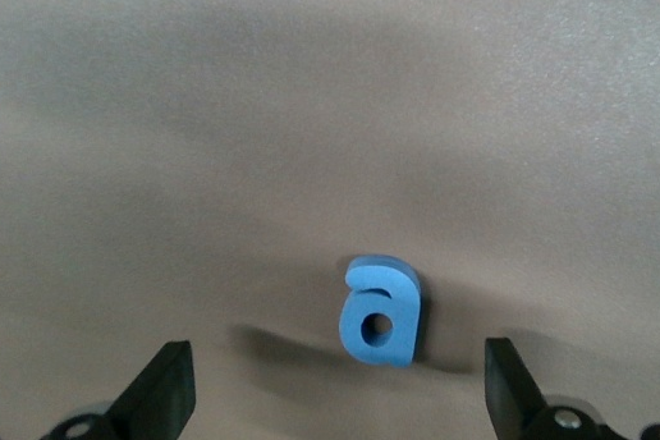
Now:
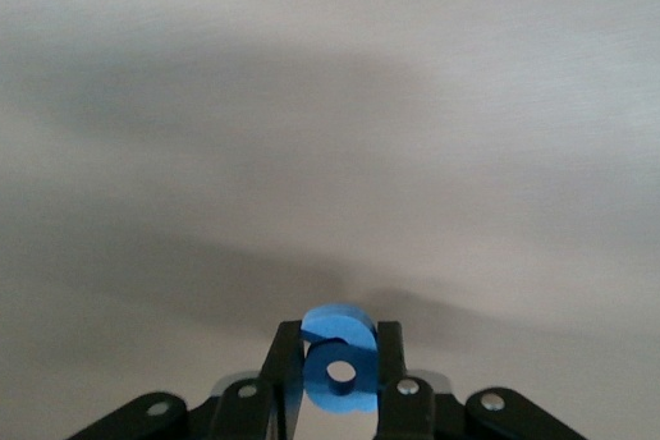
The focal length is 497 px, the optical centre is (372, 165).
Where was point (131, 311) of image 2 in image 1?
[407, 209]
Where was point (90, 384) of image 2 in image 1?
[338, 302]
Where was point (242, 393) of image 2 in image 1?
on the gripper
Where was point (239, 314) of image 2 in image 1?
[556, 219]
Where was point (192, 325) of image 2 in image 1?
[488, 232]
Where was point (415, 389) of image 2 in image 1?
on the gripper
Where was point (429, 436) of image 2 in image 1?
on the gripper
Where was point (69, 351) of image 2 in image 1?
[317, 258]
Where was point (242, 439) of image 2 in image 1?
on the gripper
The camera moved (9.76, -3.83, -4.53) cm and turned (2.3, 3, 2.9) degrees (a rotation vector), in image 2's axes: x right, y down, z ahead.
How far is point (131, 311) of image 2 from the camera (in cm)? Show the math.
Match in image 1: (407, 209)
Lens distortion: small
Corrected for the turn = (407, 209) rotated by (-2.3, -3, -2.9) degrees = (384, 228)
Shift in x = 384 - 131 = 253 px
Pixels from centre = 384 - 372 = 12 px
Depth = (focal length · move right - pixels from centre · move ahead) / shift = (497 · 9.76 - 12 · (-4.53)) / 253 = (4850.72 - (-54.36)) / 253 = 4905.08 / 253 = 19.4 cm
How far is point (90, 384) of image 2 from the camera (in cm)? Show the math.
Match in image 1: (338, 302)
Lens distortion: small
Corrected for the turn = (338, 302) rotated by (-2.3, -3, -2.9) degrees = (319, 327)
Shift in x = 319 - 90 = 229 px
Pixels from centre = 319 - 372 = -53 px
Depth = (focal length · move right - pixels from centre · move ahead) / shift = (497 · 9.76 - (-53) · (-4.53)) / 229 = (4850.72 - 240.09) / 229 = 4610.63 / 229 = 20.1 cm
